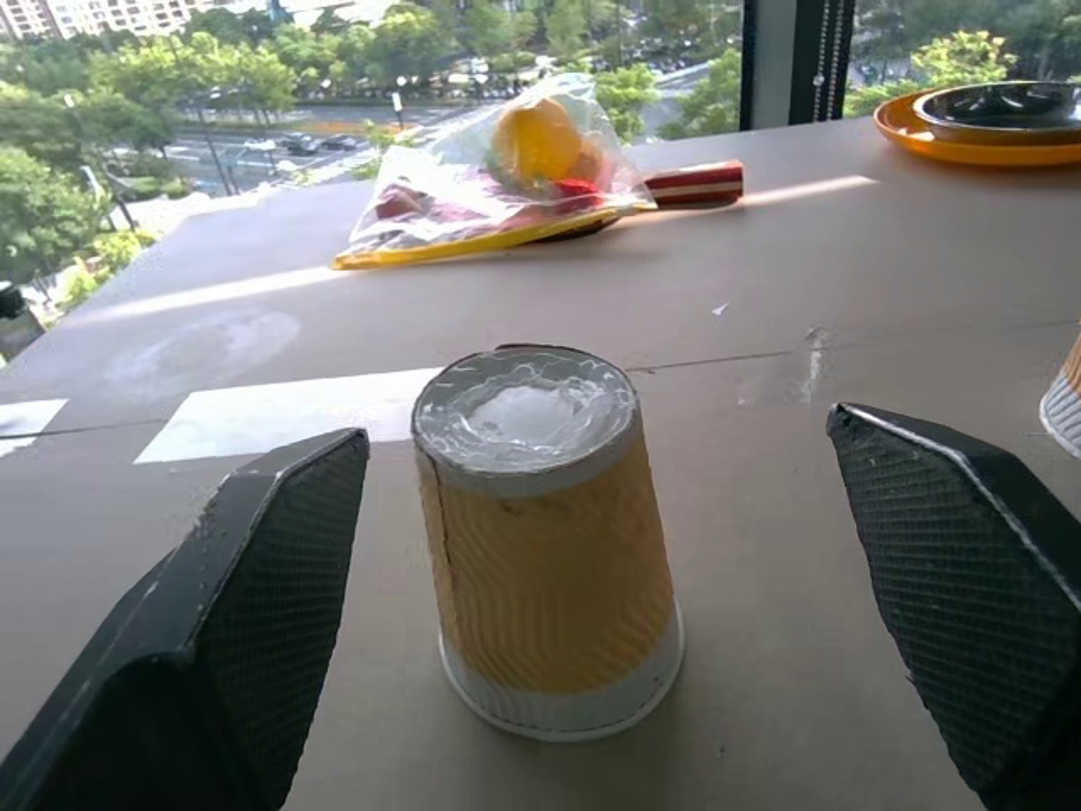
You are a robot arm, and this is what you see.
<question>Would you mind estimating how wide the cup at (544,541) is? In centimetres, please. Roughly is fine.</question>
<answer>A gripper closing on the cup at (544,541) needs an opening of about 6 centimetres.</answer>
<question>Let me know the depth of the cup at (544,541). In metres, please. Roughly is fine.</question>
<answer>The camera is separated from the cup at (544,541) by 0.15 metres.</answer>
